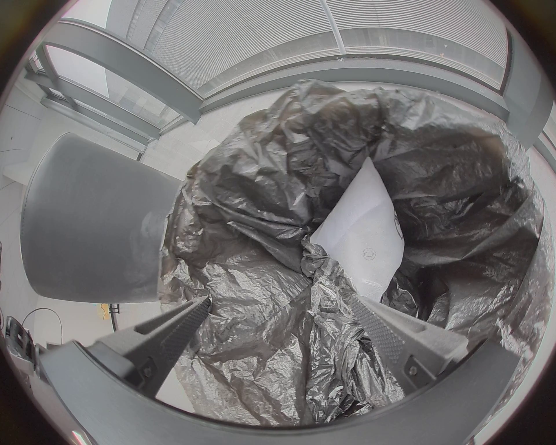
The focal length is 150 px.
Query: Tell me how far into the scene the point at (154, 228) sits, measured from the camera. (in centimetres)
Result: 20.1
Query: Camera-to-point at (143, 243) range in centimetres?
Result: 18.7
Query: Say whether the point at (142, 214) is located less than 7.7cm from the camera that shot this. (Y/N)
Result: N
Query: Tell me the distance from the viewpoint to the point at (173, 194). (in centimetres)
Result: 23.1
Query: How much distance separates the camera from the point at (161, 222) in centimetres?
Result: 21.0
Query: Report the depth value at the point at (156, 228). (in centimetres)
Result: 20.3
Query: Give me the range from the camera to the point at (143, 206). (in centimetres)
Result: 18.5
